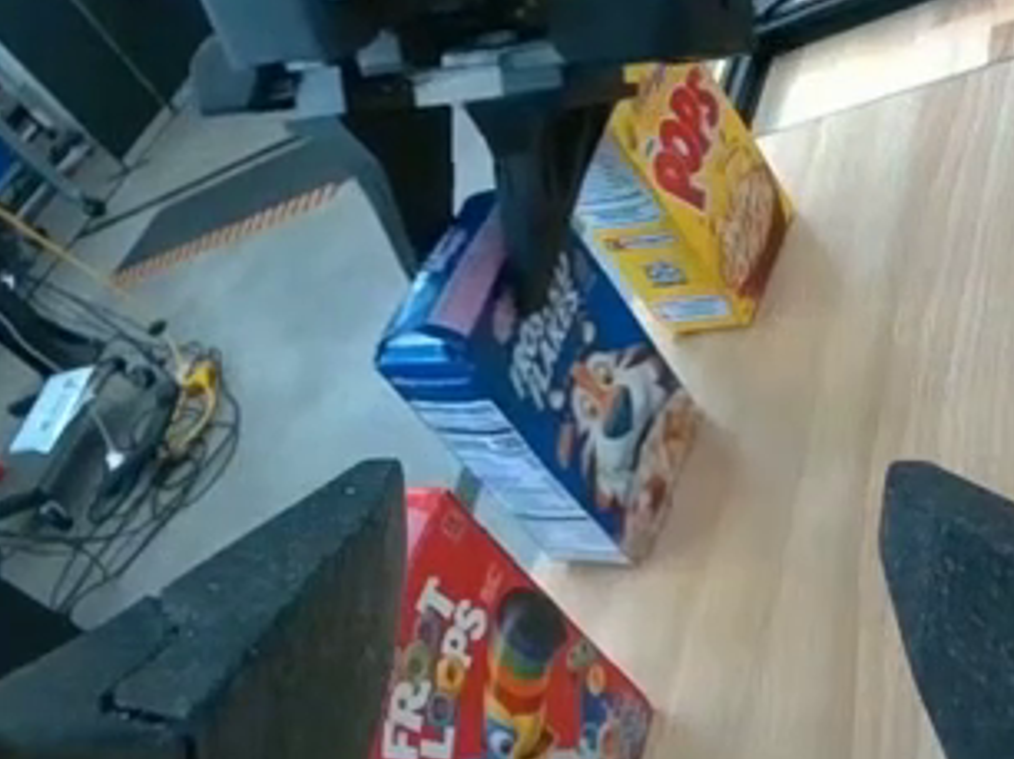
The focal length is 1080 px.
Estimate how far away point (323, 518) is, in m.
0.09
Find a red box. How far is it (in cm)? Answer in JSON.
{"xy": [515, 727], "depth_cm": 28.7}
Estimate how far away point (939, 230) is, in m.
0.41
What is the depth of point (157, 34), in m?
5.31
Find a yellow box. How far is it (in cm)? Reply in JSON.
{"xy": [684, 203], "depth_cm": 41.3}
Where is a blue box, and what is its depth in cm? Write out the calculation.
Location: (545, 389)
Edge pixels: (465, 462), (628, 311)
Apparent span = √((628 − 465)² + (462 − 311)²) = 222 px
Actual span ≈ 8.0 cm
Depth = focal length × actual span ÷ apparent span = 1080 × 8.0 ÷ 222 = 38.9 cm
